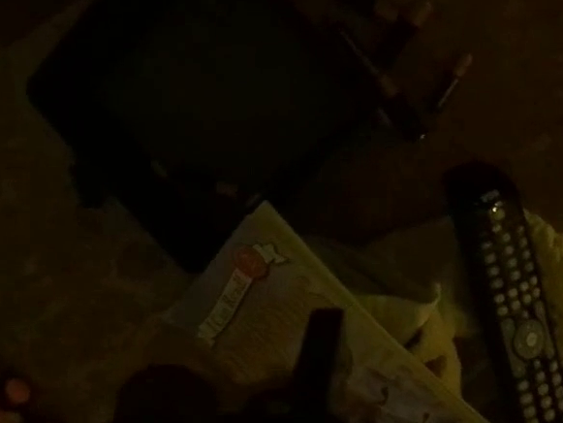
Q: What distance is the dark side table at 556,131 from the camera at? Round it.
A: Seen from the camera, the dark side table at 556,131 lies at a depth of 44 centimeters.
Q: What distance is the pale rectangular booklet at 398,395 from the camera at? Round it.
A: Seen from the camera, the pale rectangular booklet at 398,395 lies at a depth of 43 centimeters.
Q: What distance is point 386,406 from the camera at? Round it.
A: Seen from the camera, point 386,406 lies at a depth of 44 centimeters.
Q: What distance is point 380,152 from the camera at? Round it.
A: Seen from the camera, point 380,152 lies at a depth of 48 centimeters.
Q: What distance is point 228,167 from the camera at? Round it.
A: Seen from the camera, point 228,167 lies at a depth of 52 centimeters.
